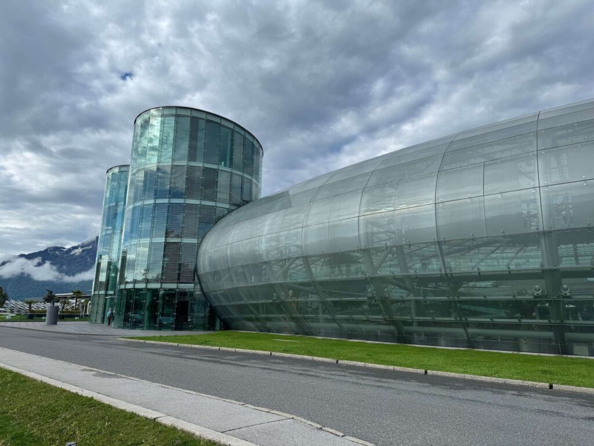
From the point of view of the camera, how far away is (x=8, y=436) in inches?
229

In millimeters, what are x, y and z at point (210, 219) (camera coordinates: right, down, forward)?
(-7220, -316, 35219)

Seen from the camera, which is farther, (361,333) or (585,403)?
(361,333)

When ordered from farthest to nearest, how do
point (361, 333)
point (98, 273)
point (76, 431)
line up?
1. point (98, 273)
2. point (361, 333)
3. point (76, 431)

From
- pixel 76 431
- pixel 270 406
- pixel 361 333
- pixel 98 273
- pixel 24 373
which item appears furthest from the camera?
pixel 98 273

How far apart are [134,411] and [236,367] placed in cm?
677

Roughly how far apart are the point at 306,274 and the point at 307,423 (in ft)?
52.9

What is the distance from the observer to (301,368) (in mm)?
13297

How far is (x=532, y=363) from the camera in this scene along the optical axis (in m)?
13.1

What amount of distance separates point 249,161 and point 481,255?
26701 mm

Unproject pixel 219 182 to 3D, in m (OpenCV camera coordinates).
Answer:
(-6.68, -3.48, 36.25)

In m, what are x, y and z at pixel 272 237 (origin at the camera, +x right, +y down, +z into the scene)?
(-1.46, 0.88, 24.92)

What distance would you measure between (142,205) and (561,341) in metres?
30.9

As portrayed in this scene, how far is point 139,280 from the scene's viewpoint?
33.9 metres

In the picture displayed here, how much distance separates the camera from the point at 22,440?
18.8 ft

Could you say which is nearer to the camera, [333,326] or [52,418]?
[52,418]

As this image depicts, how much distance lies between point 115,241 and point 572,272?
1882 inches

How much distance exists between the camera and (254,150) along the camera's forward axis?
1607 inches

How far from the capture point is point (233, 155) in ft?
124

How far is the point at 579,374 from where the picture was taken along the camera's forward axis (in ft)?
36.5

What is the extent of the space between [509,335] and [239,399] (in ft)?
40.1

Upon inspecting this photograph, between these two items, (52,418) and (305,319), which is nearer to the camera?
(52,418)

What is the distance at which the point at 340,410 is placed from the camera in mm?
7570
